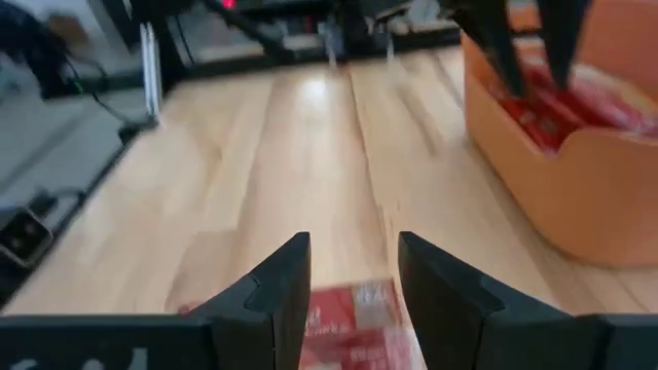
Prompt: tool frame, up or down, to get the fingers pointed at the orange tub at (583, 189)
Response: The gripper should go down.

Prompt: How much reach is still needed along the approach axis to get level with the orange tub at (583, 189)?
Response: Something like 0.109m.

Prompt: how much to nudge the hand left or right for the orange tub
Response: Estimate: 0.161m right.

